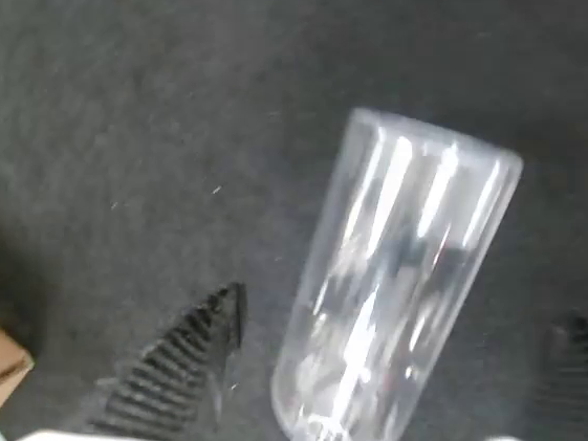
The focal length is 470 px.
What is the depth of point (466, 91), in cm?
15.0
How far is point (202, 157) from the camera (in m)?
0.171
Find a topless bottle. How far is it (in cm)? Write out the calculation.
Position in the image: (393, 292)
Edges: (299, 287), (448, 331)
Size in pixels = √((448 − 299)² + (331 − 287)²) = 155 px
Actual size ≈ 5.4 cm
Depth = focal length × actual size ÷ size in pixels = 470 × 5.4 ÷ 155 = 16.4 cm
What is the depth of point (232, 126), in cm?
16.7
